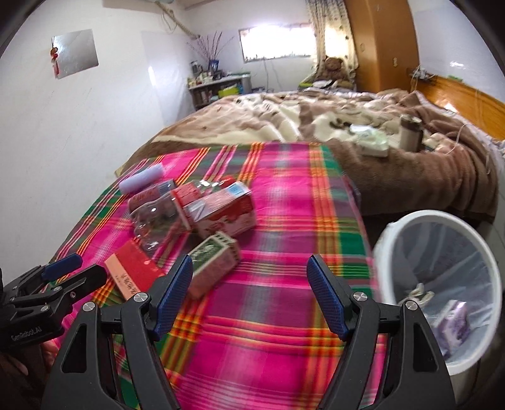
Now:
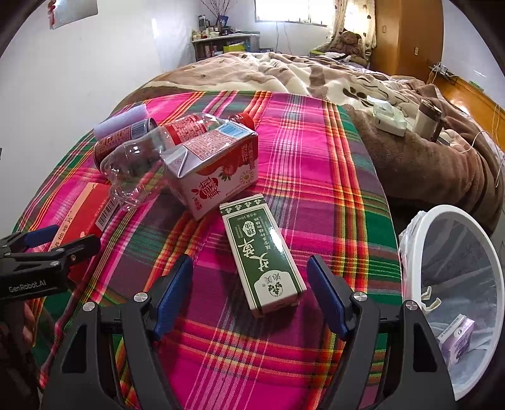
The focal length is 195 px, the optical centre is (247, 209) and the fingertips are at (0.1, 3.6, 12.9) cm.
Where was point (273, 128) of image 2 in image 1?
[267, 179]
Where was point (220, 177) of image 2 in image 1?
[226, 222]
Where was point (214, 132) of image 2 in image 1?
[223, 192]
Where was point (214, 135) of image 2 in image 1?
[222, 193]
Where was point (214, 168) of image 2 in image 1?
[220, 216]
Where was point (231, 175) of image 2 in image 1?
[234, 220]
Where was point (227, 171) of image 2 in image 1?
[231, 218]
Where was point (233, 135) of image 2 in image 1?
[234, 193]
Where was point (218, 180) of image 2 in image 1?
[224, 224]
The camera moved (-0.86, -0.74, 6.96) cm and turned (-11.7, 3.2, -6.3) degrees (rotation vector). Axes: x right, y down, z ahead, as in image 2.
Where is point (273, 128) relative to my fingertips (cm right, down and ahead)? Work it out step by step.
Match in image 1: (267, 179)
Lens distortion: too large to triangulate
Estimated depth: about 24.0 cm
Right of the camera: about 3.4 cm
Down from the camera: about -10.6 cm
From the fingertips = (right, down, depth) - fingertips = (3.4, -10.6, 24.0) - (0.1, 3.6, 12.9) = (3.3, -14.2, 11.1) cm
Would closing now pinch that exact spot? no
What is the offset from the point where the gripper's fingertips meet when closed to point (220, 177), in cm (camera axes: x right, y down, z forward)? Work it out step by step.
Match in image 1: (226, 222)
Lens distortion: small
Corrected for the turn = (226, 222) rotated by (11.7, -3.2, 6.3) degrees = (216, 179)
Disparity in x = 216 - 220 = -4 px, too small to triangulate
Estimated depth: about 14.5 cm
Right of the camera = (x - centre x) * depth / focal length = (220 - 247) * 14.5 / 195 = -2.0 cm
Down from the camera = (y - centre y) * depth / focal length = (177 - 209) * 14.5 / 195 = -2.4 cm
From the fingertips = (right, down, depth) - fingertips = (-2.0, -2.4, 14.5) - (0.1, 3.6, 12.9) = (-2.1, -6.0, 1.6) cm
Would closing now pinch that exact spot? no
